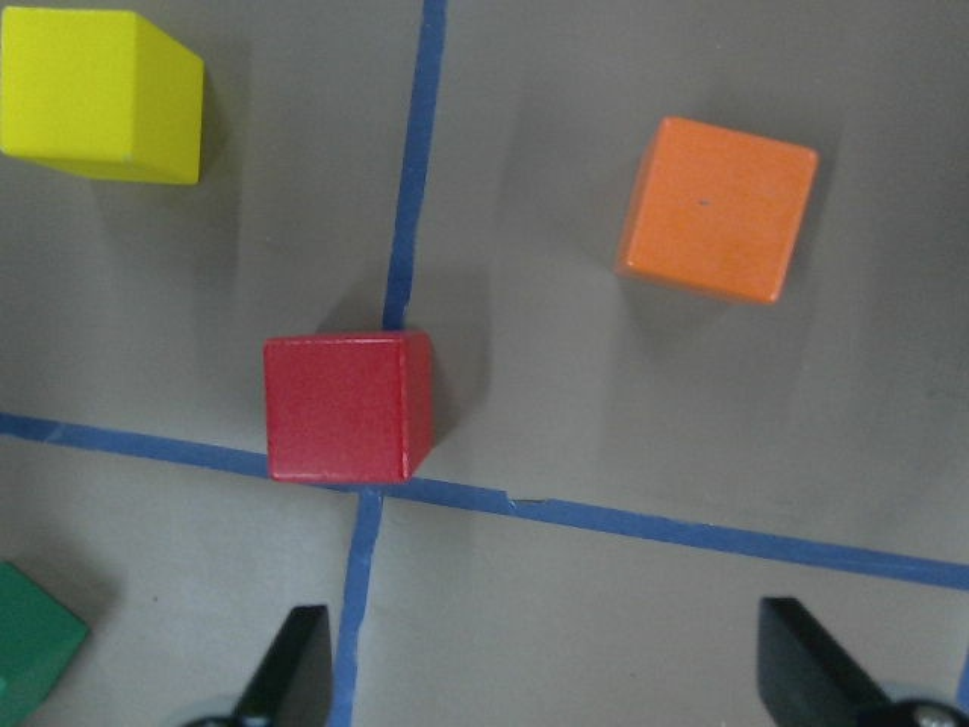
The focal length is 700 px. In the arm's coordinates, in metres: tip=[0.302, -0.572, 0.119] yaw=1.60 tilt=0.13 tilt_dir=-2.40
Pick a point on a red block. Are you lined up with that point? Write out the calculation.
Red block: at (348, 394)
Spot straight below the gripper: (545, 504)
Error right in the image: about -0.064 m
Error up in the image: about 0.048 m
Image right, in the arm's axes = (cos(yaw), sin(yaw)) = (cos(1.60), sin(1.60)) = (-0.029, 1.000)
Image up, in the arm's axes = (-sin(yaw), cos(yaw)) = (-1.000, -0.029)
Move = error right * image right + error up * image up = -0.064 * (-0.029, 1.000) + 0.048 * (-1.000, -0.029) = (-0.046, -0.065) m
Goal = tip + move = (0.302, -0.572) + (-0.046, -0.065) = (0.256, -0.637) m
Distance to move = sqrt((-0.046)^2 + (-0.065)^2) = 0.080 m
Lined up (within 0.02 m)? 0.080 >= 0.02, so no
